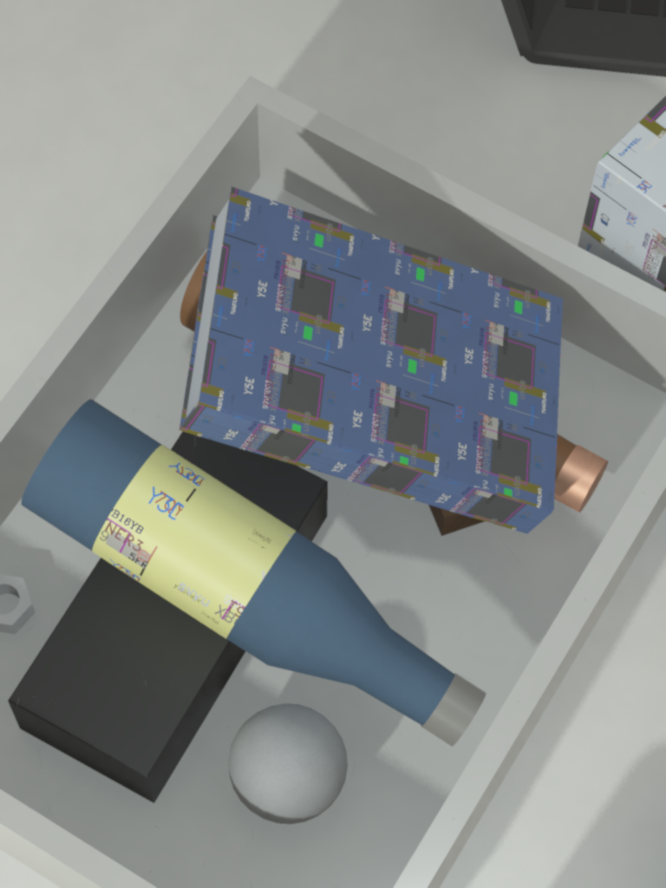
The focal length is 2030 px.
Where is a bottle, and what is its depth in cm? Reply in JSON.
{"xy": [234, 567], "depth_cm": 92.6}
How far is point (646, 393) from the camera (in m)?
1.09
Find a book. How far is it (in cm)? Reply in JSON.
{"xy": [375, 363], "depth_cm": 97.3}
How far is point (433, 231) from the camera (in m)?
1.08
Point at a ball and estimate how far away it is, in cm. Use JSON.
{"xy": [288, 763], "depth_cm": 94.0}
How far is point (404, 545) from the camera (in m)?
1.05
